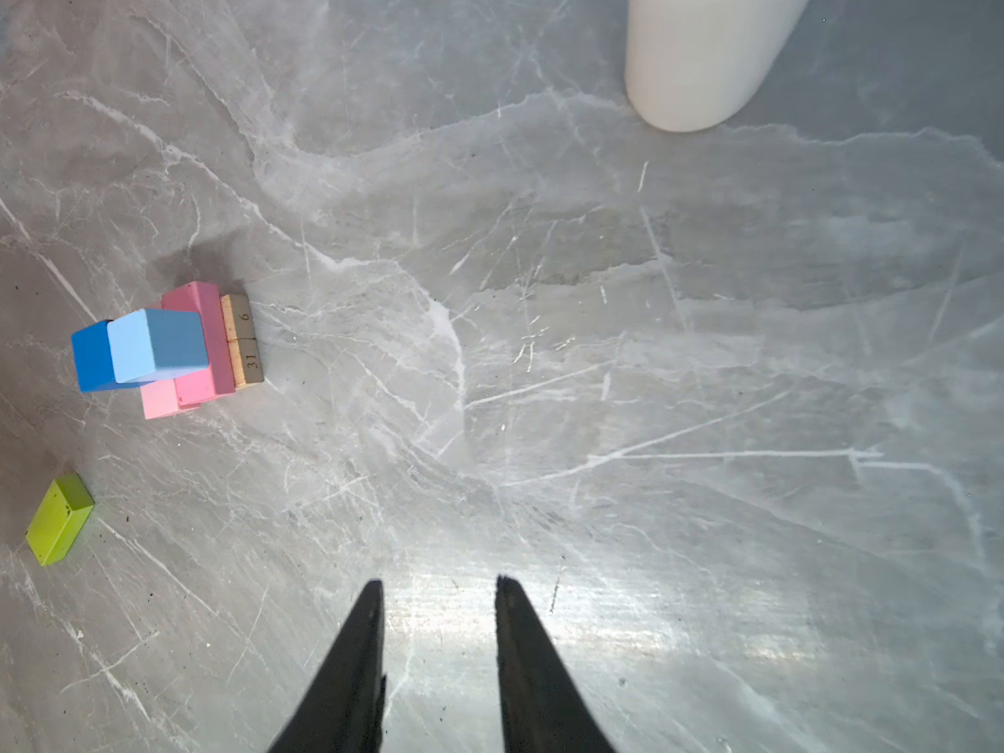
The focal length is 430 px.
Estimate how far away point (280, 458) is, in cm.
25.5
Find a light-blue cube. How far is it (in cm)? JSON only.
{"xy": [157, 344], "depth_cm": 20.9}
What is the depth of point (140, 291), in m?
0.296
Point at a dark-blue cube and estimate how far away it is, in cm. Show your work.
Location: (92, 352)
Edges: (101, 321), (112, 389)
Span in the image = √((112 - 101)² + (389 - 321)²) = 69 px
Real span ≈ 3.3 cm
Depth = focal length · real span / span in the image = 430 · 3.3 / 69 = 20.6 cm
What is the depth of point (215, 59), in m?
0.266
